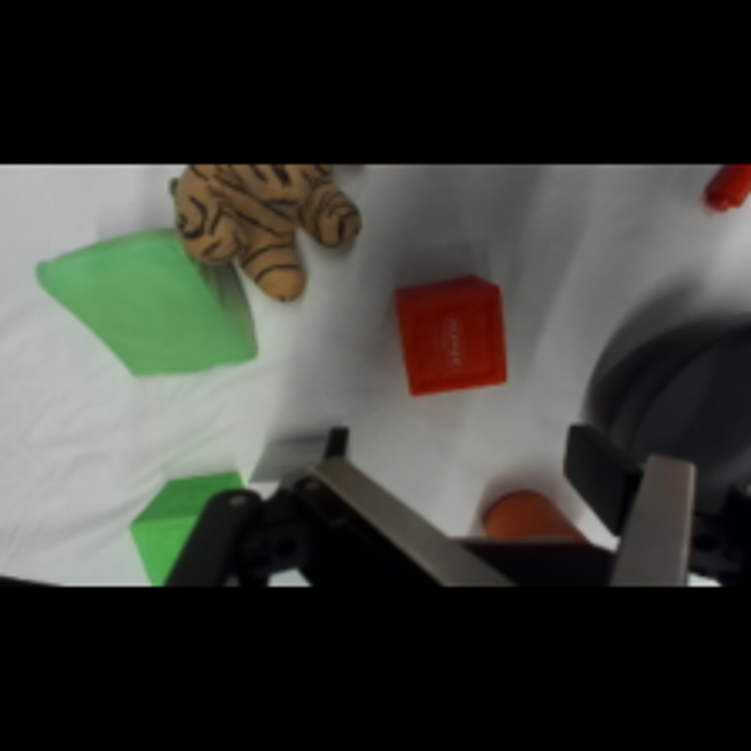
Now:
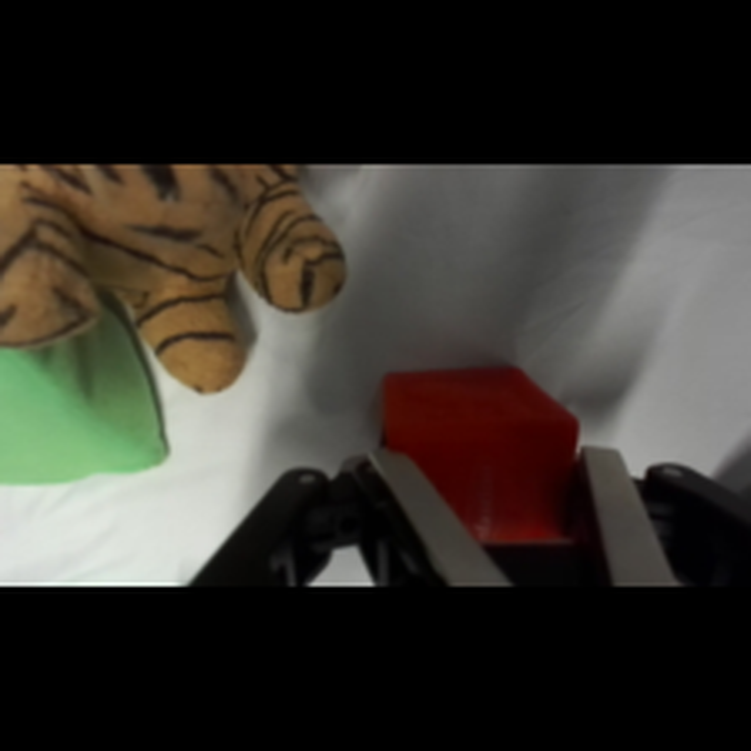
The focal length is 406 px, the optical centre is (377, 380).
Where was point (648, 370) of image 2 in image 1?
[553, 275]
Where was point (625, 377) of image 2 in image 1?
[538, 281]
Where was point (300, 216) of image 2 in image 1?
[334, 193]
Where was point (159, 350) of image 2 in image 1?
[257, 278]
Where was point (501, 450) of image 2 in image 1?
[450, 311]
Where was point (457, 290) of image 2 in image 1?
[428, 233]
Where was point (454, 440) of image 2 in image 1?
[424, 307]
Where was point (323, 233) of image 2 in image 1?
[348, 201]
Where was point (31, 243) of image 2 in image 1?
[222, 212]
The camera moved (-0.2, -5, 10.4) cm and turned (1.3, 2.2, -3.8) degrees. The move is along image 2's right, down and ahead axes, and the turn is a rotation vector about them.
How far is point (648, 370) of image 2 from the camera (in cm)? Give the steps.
Same point in image 1: (553, 275)
Lens distortion: small
Without the rotation = (553, 275) rotated by (-1.3, -2.2, 3.8) degrees = (540, 297)
Parallax in x = 540 - 648 = -108 px
Pixels from centre = 540 - 377 = 163 px
Depth = (focal length * move right - pixels from centre * move ahead) / parallax = (406 * (-0.2) - 163 * 10.4) / (-108) = (-81.2 - 1695.2) / (-108) = -1776.4 / (-108) = 16.4 cm
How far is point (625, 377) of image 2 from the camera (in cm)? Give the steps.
Same point in image 1: (538, 281)
Lens distortion: small
Without the rotation = (538, 281) rotated by (-1.3, -2.2, 3.8) degrees = (525, 302)
Parallax in x = 525 - 625 = -100 px
Pixels from centre = 525 - 377 = 148 px
Depth = (focal length * move right - pixels from centre * move ahead) / parallax = (406 * (-0.2) - 148 * 10.4) / (-100) = (-81.2 - 1539.2) / (-100) = -1620.4 / (-100) = 16.2 cm
